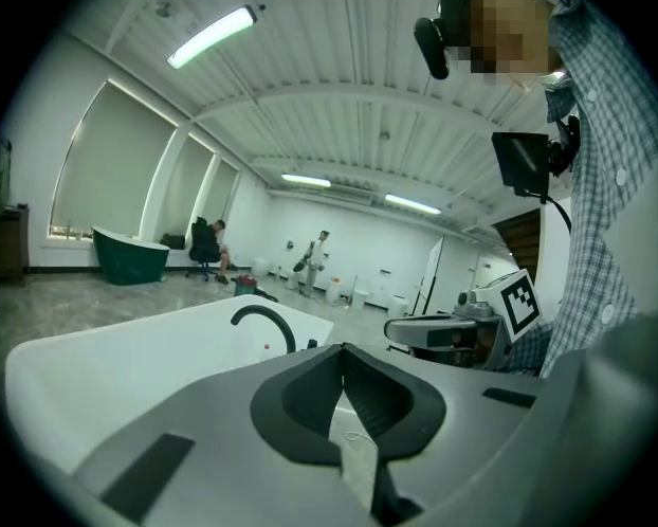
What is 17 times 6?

It's 102.

Which has the larger distance to the camera, pixel (372, 202) or the spout seen at (282, 323)?

Pixel (372, 202)

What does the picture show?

A wide-angle view from a gripper over a white basin with a black faucet, in a large white room with bathtubs, toilets and a few people.

Find the distance between pixel (255, 214) and the camera. (in centimeters) Round it. Spell it out.

Four hundred fifty-eight centimetres

Tell me how far into the scene pixel (398, 252) sits, measured from the camera. (in centimeters) Round it. Spell it out.

Four hundred twenty-nine centimetres

How much more distant from the viewpoint is pixel (367, 215) than pixel (378, 338) in centimeters? Round it. Spell it out.

One hundred ninety-eight centimetres

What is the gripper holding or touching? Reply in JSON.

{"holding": null, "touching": null}

